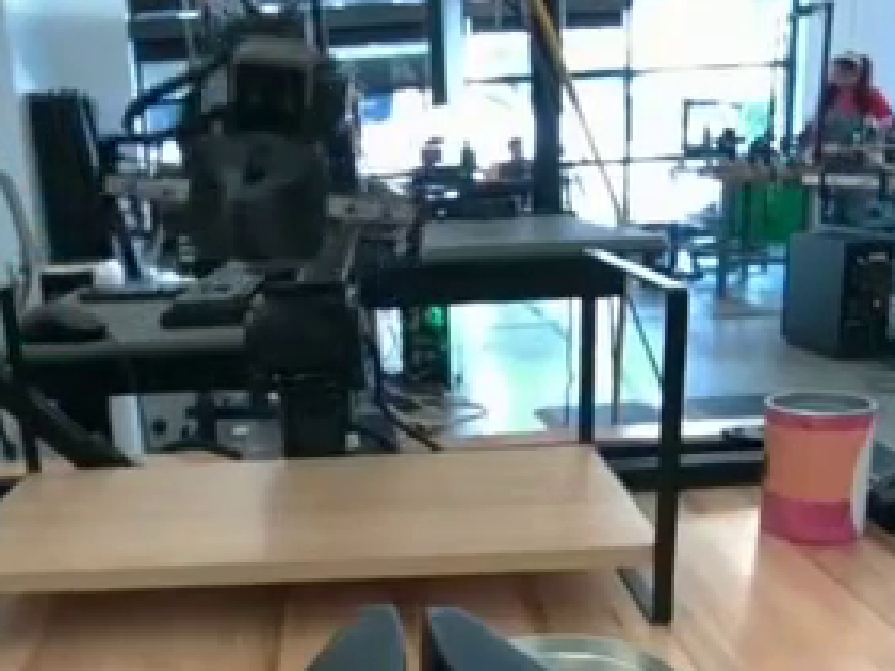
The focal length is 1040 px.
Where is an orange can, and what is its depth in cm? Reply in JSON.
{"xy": [816, 423], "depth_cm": 65.2}
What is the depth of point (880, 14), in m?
4.485
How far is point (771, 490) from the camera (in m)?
0.678
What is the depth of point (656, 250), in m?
1.102
